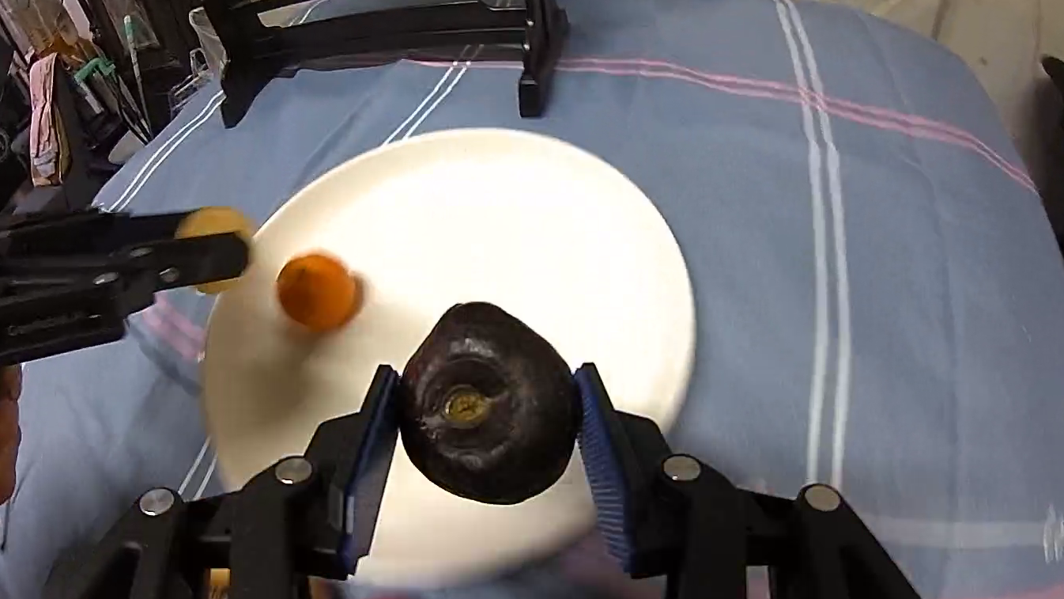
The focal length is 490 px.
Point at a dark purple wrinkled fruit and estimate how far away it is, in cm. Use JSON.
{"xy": [488, 422], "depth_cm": 10.2}
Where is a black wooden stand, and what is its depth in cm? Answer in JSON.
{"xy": [379, 23], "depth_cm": 41.9}
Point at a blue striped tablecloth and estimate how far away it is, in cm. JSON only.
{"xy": [851, 291], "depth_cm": 20.4}
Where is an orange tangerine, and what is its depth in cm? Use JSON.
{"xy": [316, 289], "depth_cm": 24.5}
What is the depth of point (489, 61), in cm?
42.6
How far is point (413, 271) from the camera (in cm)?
27.7
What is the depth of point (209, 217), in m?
0.174
